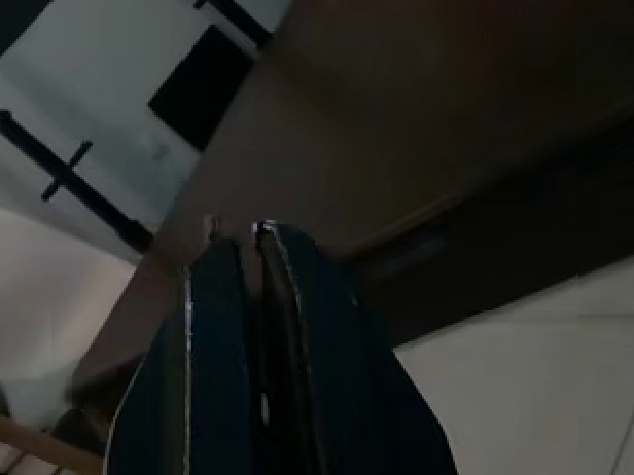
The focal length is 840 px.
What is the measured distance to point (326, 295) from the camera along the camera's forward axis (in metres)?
0.090

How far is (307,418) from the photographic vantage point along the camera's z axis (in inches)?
3.02

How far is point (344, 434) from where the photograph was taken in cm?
7.5

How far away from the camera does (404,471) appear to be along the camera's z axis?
0.076 meters

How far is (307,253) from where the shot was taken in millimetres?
98

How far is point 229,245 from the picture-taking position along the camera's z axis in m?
0.102

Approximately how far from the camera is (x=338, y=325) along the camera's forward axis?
0.086 metres

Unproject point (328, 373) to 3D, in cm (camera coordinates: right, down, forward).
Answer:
(0.1, 1.2, 8.0)

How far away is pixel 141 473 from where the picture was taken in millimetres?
74

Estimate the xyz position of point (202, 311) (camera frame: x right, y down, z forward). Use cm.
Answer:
(-1.2, 0.8, 8.6)

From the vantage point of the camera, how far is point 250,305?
0.319ft
